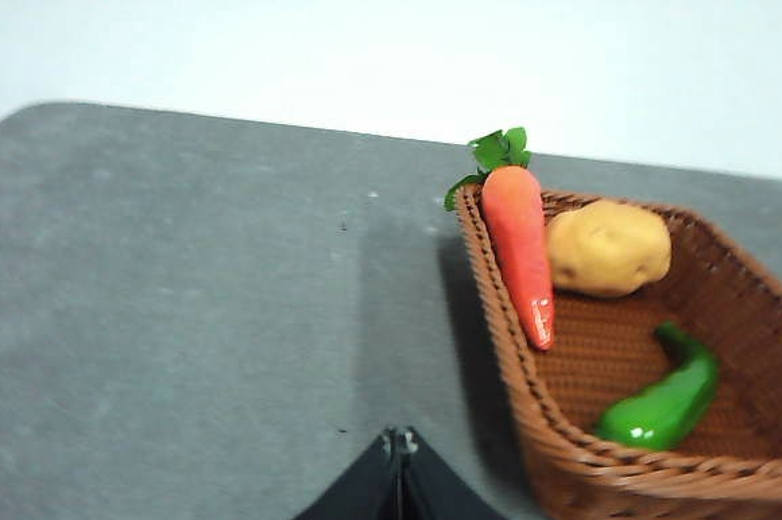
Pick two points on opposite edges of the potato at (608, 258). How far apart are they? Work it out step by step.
Actual size ≈ 6.7 cm
Edges: (608, 200), (608, 297)
Apparent size = 297 - 200 = 97 px
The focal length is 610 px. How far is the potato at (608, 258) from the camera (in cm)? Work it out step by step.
Depth = focal length * actual size / apparent size = 610 * 6.7 / 97 = 42.1 cm
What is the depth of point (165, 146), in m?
0.60
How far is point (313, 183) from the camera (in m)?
0.58
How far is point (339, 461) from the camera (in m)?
0.29
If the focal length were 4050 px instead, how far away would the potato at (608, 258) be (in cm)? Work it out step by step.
Depth = focal length * actual size / apparent size = 4050 * 6.7 / 97 = 279.7 cm
